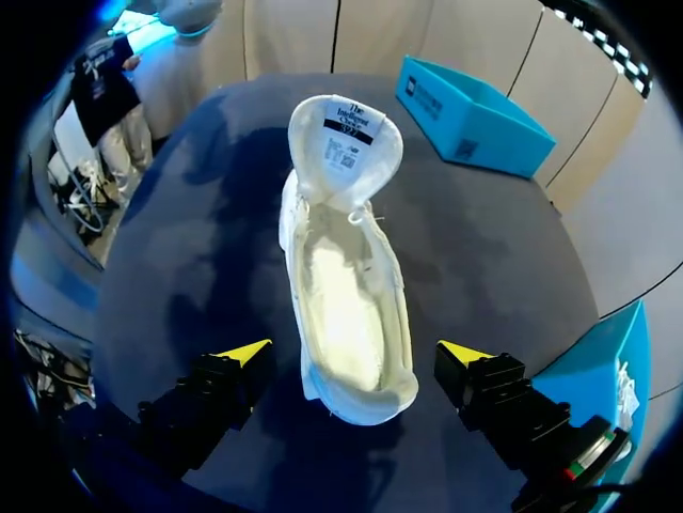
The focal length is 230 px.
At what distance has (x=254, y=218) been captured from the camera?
271 millimetres

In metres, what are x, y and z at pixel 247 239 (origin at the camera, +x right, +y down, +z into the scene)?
(-0.135, -0.029, 0.255)

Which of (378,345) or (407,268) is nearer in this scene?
(378,345)

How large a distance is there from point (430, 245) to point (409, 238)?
30 mm

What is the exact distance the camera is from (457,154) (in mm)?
369

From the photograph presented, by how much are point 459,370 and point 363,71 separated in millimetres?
1744

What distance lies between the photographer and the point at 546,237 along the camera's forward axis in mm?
338

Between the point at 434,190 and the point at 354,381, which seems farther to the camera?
the point at 434,190

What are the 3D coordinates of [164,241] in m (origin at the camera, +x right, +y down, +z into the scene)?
(-0.278, -0.032, 0.238)

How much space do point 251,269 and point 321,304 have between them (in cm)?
9.6

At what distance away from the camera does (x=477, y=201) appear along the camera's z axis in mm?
343

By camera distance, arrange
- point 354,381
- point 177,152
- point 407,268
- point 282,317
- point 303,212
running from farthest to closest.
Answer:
1. point 177,152
2. point 407,268
3. point 282,317
4. point 354,381
5. point 303,212

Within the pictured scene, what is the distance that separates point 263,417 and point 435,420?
0.176 meters

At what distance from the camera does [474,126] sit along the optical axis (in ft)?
1.011

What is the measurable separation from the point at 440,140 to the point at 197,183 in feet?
1.499

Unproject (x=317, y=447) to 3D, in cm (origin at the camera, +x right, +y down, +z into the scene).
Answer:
(-3.7, 17.8, 16.1)

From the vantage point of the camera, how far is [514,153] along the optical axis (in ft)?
1.180

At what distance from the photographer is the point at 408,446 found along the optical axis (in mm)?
168

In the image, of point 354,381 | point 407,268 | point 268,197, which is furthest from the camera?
point 268,197

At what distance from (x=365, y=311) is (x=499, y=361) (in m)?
0.152

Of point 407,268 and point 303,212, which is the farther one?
point 407,268

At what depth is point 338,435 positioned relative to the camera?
170 mm

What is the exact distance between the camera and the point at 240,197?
0.940 ft
